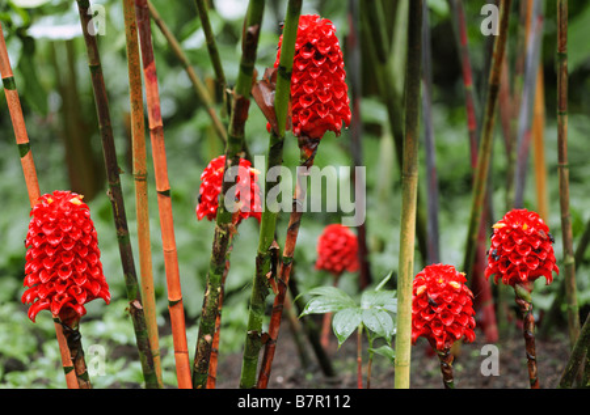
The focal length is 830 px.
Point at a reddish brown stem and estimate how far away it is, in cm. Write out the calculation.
Position in the image: (529, 333)
Endpoints: (521, 286), (535, 388)
Span in the image = √((535 − 521)² + (388 − 286)²) = 103 px
True span ≈ 12.2 cm
Depth = focal length × true span / span in the image = 830 × 12.2 / 103 = 98.3 cm
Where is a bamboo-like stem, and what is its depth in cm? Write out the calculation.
Position in the image: (286, 258)
Endpoints: (262, 386), (310, 140)
Span in the image = √((310 − 262)² + (386 − 140)²) = 251 px
True span ≈ 28.5 cm
Depth = focal length × true span / span in the image = 830 × 28.5 / 251 = 94.2 cm
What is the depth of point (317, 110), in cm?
90.2
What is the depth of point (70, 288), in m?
0.903
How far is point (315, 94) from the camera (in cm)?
90.5
